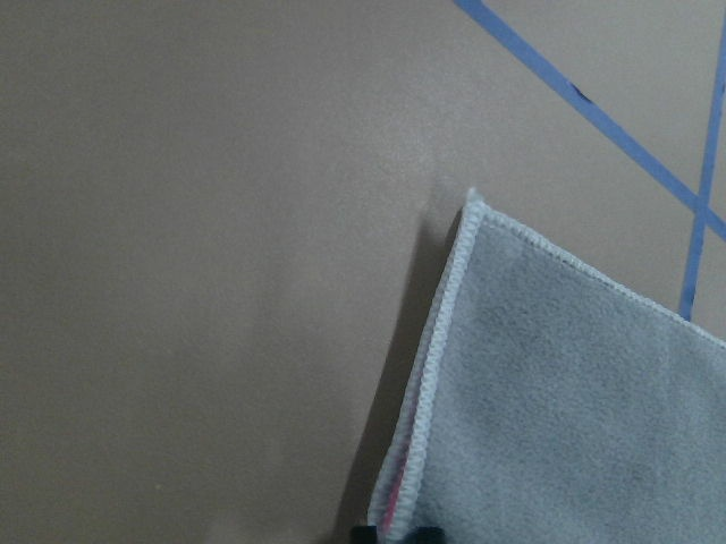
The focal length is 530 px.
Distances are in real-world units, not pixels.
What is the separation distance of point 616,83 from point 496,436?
0.18 meters

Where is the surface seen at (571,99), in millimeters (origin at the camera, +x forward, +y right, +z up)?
(232, 92, 77)

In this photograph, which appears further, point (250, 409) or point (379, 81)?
point (379, 81)

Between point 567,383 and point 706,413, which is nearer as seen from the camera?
point 567,383

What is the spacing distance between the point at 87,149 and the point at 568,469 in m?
0.19

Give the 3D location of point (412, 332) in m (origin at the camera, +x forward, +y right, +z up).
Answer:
(0.179, 0.017, -0.020)

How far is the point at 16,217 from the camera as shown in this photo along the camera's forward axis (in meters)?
0.13

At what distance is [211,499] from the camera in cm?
14.3

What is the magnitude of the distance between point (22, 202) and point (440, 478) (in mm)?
143

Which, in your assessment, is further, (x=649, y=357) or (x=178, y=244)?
(x=649, y=357)

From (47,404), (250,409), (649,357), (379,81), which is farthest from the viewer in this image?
(649,357)

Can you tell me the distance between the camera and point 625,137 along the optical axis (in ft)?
0.81

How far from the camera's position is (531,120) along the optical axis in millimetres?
218

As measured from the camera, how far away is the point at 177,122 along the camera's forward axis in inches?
5.89

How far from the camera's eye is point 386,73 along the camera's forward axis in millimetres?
186

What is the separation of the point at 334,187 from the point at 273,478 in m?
0.09

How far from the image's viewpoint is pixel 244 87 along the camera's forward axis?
160mm

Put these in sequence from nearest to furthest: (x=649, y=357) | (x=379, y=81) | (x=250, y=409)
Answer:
(x=250, y=409)
(x=379, y=81)
(x=649, y=357)

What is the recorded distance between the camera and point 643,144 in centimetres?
25.4

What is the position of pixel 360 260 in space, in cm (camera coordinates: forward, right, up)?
(17.3, -0.1, 0.5)

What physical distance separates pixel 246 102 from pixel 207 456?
0.10 meters

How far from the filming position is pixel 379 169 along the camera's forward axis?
0.591ft

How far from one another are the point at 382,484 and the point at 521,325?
0.08 metres
